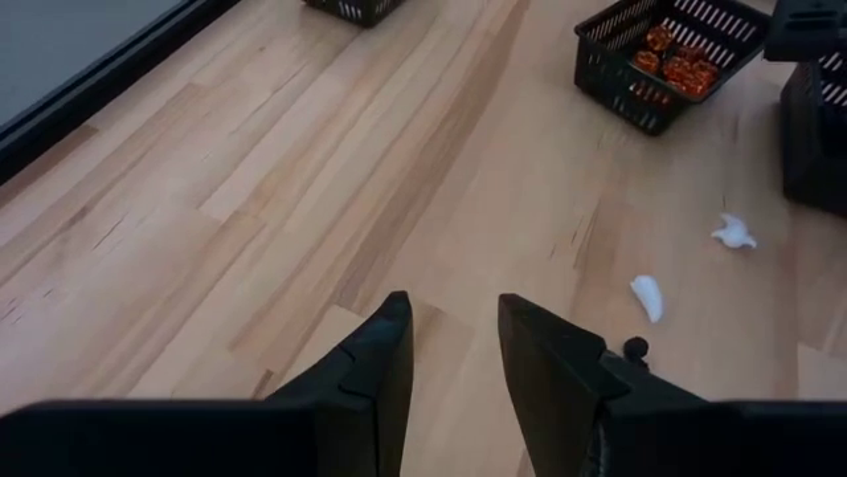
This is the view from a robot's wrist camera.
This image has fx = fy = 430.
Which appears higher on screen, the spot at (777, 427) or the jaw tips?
the jaw tips
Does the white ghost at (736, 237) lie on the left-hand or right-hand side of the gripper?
right
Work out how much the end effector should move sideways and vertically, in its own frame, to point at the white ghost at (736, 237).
right: 21.3 cm; down: 4.6 cm
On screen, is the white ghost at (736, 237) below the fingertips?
no
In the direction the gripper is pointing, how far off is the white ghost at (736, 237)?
about 19.3 cm
